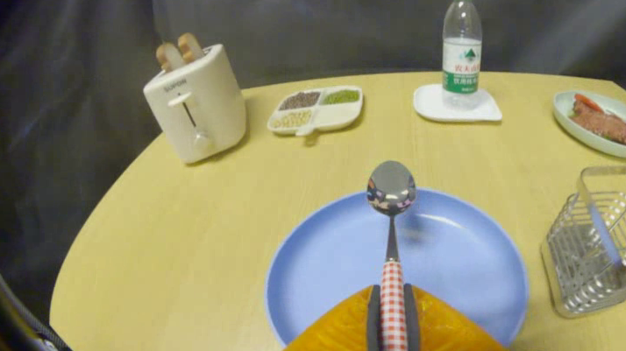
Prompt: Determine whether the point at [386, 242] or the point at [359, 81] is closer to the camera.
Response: point at [386, 242]

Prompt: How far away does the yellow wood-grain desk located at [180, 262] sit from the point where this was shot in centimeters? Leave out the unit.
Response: 30.5

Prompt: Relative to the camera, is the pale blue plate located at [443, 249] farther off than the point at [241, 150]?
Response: no

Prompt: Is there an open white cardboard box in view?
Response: no

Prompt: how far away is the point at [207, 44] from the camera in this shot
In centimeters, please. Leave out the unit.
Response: 73.3

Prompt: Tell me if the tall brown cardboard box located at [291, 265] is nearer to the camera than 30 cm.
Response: not visible

